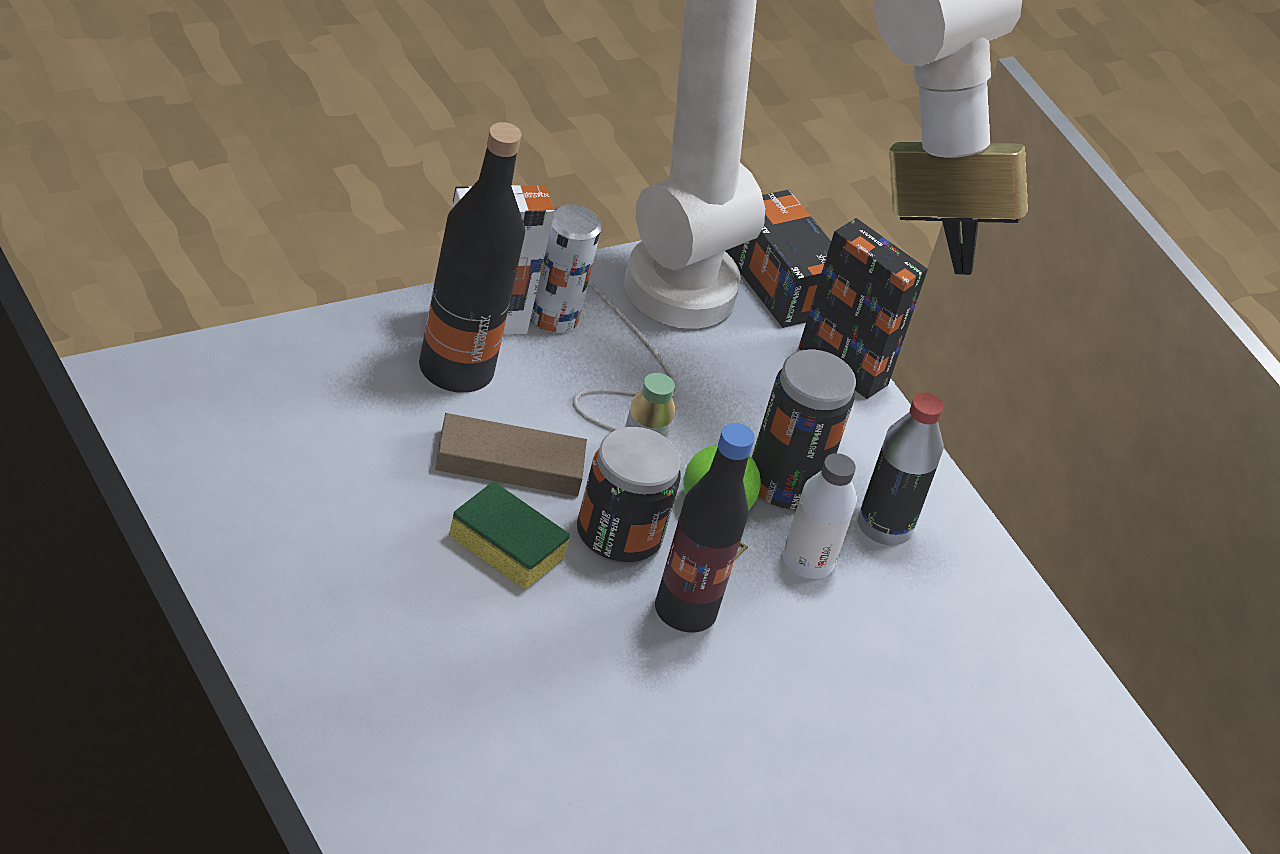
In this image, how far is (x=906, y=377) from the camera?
3699mm

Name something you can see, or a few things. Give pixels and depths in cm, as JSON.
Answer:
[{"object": "box", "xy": [863, 304], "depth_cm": 314.3}, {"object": "bottle", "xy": [903, 473], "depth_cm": 298.8}]

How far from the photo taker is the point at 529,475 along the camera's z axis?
118.25 inches

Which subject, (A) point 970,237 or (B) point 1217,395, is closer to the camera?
(A) point 970,237

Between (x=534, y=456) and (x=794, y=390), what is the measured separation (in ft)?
0.852

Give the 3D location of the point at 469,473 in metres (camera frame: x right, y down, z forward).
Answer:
(-0.164, 0.045, 3.007)

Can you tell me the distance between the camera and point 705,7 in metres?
3.020

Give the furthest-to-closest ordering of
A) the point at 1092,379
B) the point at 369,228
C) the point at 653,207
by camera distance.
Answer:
the point at 369,228 > the point at 1092,379 > the point at 653,207

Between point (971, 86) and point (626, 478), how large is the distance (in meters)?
0.478

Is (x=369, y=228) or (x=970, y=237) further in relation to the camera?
(x=369, y=228)

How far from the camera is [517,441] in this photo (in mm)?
3021

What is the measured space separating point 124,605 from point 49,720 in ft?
0.881

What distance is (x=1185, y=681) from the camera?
3.337 metres

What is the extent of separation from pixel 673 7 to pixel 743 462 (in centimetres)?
222.4

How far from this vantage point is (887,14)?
2797mm

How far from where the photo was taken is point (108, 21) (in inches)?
181.47

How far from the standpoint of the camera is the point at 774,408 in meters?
2.995

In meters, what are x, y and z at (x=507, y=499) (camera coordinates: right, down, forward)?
(-0.125, 0.068, 2.951)
